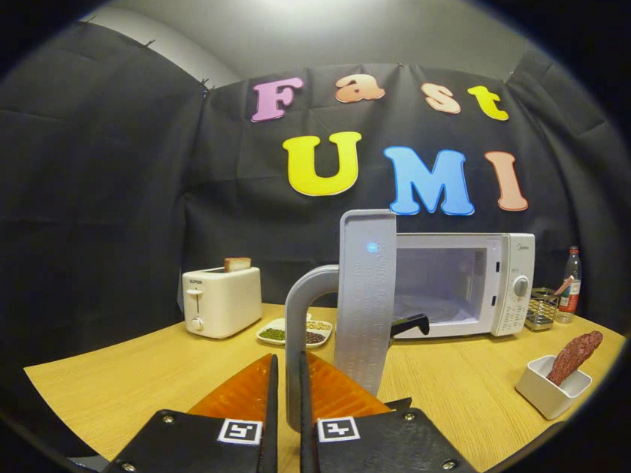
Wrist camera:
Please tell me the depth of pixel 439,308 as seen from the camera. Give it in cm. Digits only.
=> 50.7
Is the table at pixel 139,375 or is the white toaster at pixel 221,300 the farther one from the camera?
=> white toaster
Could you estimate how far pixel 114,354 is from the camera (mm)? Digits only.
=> 309
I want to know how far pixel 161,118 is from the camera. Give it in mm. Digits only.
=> 785
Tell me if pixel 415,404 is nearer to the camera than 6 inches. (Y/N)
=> N
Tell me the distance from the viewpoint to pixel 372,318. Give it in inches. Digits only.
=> 4.7
